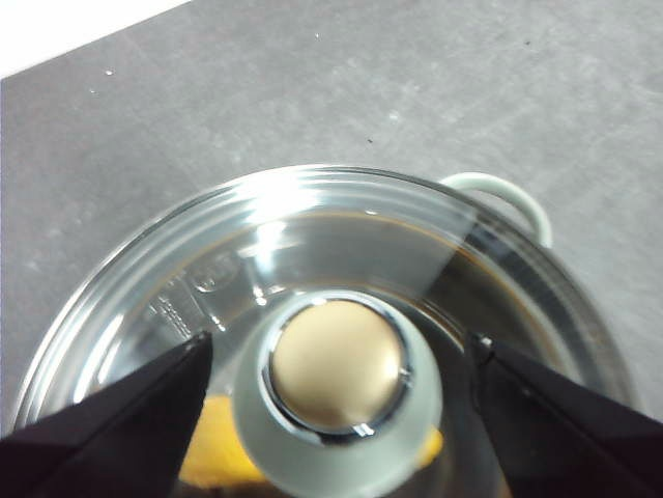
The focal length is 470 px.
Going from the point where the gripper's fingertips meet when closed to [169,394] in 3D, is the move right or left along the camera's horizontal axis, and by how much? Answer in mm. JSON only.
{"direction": "left", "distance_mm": 37}

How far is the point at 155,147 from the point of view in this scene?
43.3 cm

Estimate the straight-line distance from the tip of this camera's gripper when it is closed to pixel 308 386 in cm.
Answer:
1.6

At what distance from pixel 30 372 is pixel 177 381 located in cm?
12.9

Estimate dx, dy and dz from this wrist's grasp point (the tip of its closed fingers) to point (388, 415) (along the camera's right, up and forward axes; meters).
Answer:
(0.014, -0.020, 0.001)

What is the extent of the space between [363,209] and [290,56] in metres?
0.322

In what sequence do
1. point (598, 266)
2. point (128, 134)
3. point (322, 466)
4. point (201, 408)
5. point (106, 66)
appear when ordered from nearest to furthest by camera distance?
1. point (201, 408)
2. point (322, 466)
3. point (598, 266)
4. point (128, 134)
5. point (106, 66)

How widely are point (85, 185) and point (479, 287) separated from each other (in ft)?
1.134

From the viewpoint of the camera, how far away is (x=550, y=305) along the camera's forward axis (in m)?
0.219

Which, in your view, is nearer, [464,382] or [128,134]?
[464,382]

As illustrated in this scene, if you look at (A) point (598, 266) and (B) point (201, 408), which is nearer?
(B) point (201, 408)

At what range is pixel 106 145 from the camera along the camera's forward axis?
43.4cm

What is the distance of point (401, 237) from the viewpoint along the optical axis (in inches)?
9.82

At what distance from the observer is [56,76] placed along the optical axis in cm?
48.2

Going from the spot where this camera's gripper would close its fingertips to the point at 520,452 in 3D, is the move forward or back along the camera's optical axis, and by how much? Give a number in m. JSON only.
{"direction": "back", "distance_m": 0.030}

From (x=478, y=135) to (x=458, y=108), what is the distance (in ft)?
0.126

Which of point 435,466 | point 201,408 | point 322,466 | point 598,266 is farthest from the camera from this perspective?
point 598,266

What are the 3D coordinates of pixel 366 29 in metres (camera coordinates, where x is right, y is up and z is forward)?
(0.030, 0.246, 0.527)

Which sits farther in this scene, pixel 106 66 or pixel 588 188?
pixel 106 66

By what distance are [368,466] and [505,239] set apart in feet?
0.431

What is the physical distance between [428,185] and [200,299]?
0.132m

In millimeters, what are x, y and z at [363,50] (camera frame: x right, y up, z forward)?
(26, 215, 509)

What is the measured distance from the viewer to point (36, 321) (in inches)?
13.80

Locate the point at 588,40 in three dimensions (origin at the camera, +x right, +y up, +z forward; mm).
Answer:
(274, 229, 518)

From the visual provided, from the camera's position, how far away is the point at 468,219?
9.34 inches

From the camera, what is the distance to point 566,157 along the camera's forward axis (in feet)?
1.421

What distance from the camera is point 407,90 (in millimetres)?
477
